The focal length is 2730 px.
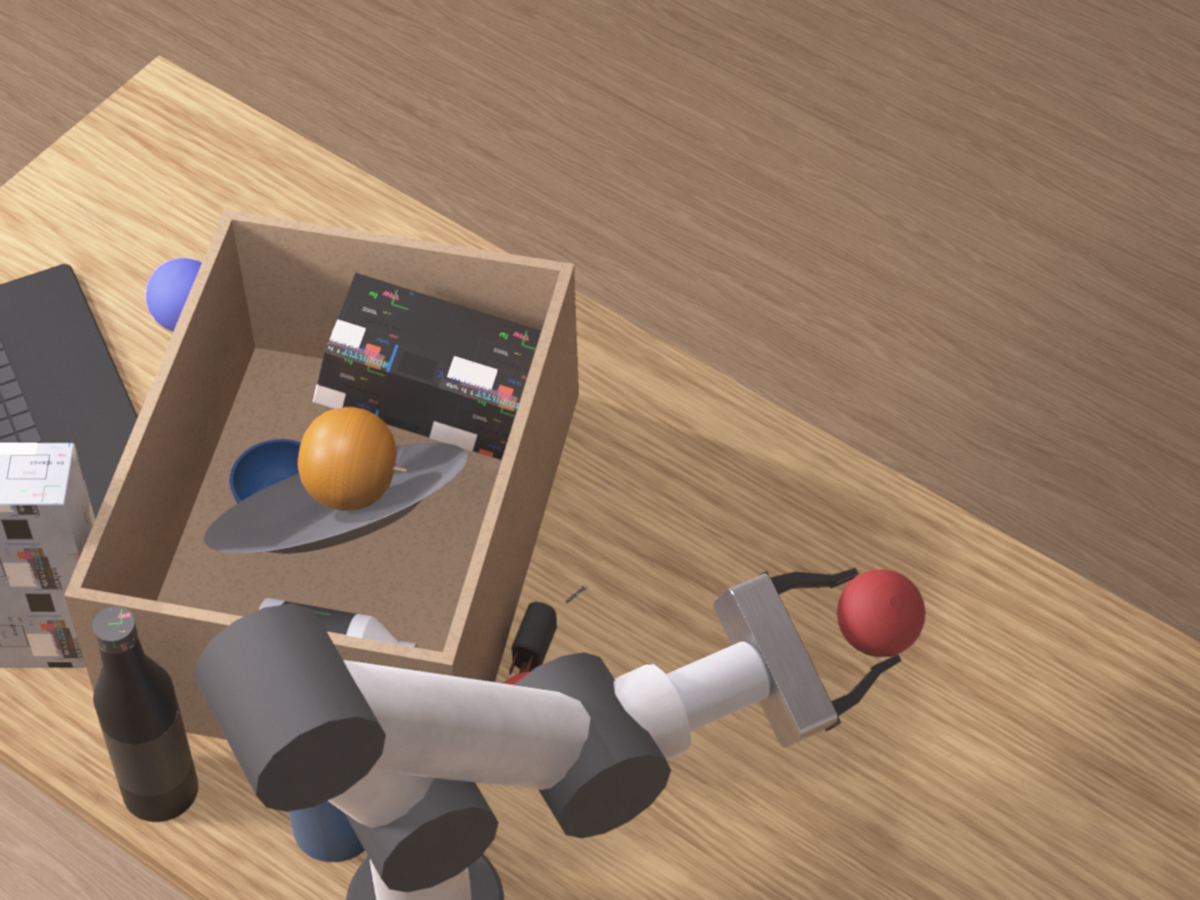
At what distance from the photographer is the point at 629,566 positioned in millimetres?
2260

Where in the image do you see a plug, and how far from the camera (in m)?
(533, 637), 2.173 m

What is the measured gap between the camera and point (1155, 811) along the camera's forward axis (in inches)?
83.04

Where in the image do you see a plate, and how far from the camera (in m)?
(320, 525), 2.176 m

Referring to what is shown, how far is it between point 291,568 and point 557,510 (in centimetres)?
22.7

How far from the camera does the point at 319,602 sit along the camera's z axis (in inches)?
88.18

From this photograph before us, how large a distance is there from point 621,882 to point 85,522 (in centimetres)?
49.6

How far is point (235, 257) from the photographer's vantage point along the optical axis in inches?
90.71

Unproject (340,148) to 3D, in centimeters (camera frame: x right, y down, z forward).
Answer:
(-36.3, -42.2, 382.3)

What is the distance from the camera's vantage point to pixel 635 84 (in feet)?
12.759

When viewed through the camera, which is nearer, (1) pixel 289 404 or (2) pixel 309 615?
(2) pixel 309 615

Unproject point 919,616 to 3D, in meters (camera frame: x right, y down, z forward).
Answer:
(0.238, 0.124, 2.038)

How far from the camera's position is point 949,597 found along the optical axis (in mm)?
2235

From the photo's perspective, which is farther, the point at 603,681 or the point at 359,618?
the point at 359,618

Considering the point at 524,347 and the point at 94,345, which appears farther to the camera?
the point at 94,345

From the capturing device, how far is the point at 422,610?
223.3 centimetres

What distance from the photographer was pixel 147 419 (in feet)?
7.043

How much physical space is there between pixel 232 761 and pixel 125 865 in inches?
40.93
